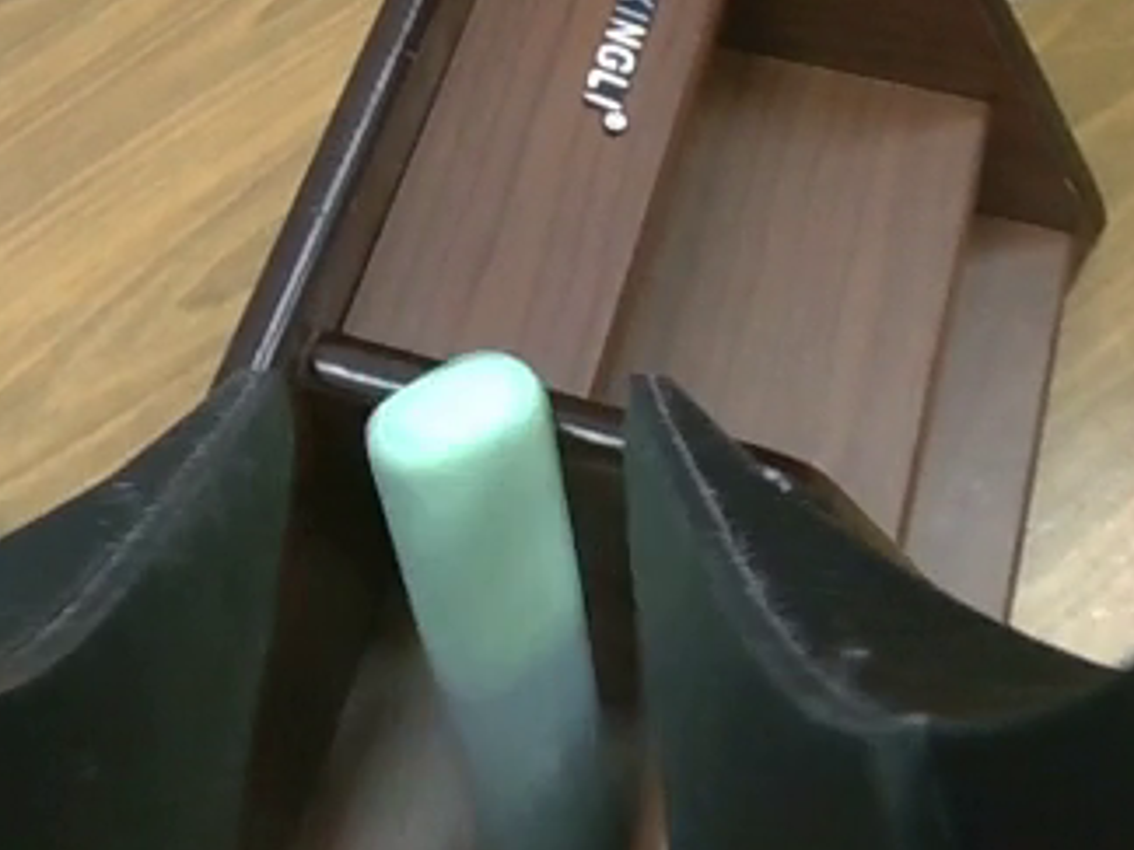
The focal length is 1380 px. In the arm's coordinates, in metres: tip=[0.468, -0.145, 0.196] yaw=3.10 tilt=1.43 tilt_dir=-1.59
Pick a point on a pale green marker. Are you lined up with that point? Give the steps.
Pale green marker: at (554, 830)
Going straight down, the gripper lands at: (613, 738)
Offset right in the image ≈ 0.001 m
Offset up in the image ≈ -0.035 m
Image right, in the arm's axes = (cos(yaw), sin(yaw)) = (cos(3.10), sin(3.10)) = (-0.999, 0.042)
Image up, in the arm's axes = (-sin(yaw), cos(yaw)) = (-0.042, -0.999)
Move = offset right * image right + offset up * image up = 0.001 * (-0.999, 0.042) + (-0.035) * (-0.042, -0.999) = (0.000, 0.035) m
Goal = tip + move = (0.468, -0.145) + (0.000, 0.035) = (0.468, -0.110) m
Length of the move = sqrt(0.000^2 + 0.035^2) = 0.035 m
Lined up (within 0.02 m)? 0.035 >= 0.02, so no
